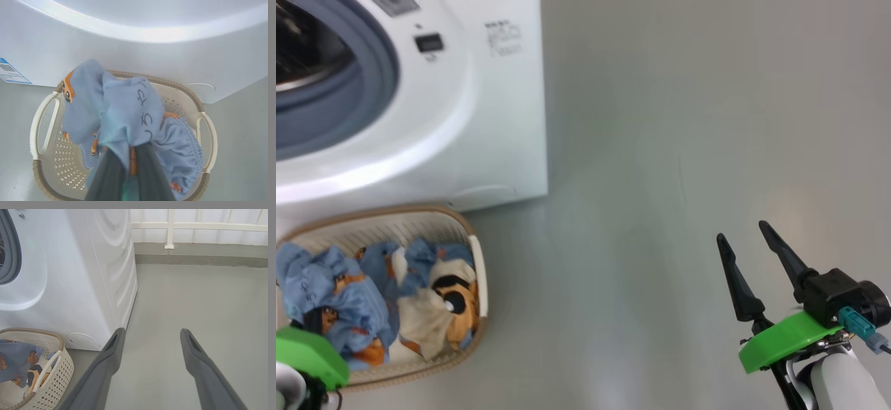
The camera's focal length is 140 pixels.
Q: Which of these is closer to the viewer: the white railing near <222, 227> or pixel <227, 304>?
A: It looks like pixel <227, 304> is nearer.
Q: Work out how far pixel <82, 226> is from the camera's viewpoint. (in cm) Round it.
A: Roughly 24 cm from the viewpoint.
Q: Need depth of pixel <119, 267> from the camera. (in cm) Round it.
A: The depth is 43 cm.
Q: Can you tell if pixel <209, 253> is more than 37 cm away from the camera?
A: yes
Q: Of pixel <77, 270> and pixel <16, 392>, is the latter farther from the camera?
A: yes
Q: Checking: how far is pixel <222, 356> from my camera right now? (in cm) Round it.
A: It's 44 cm away.
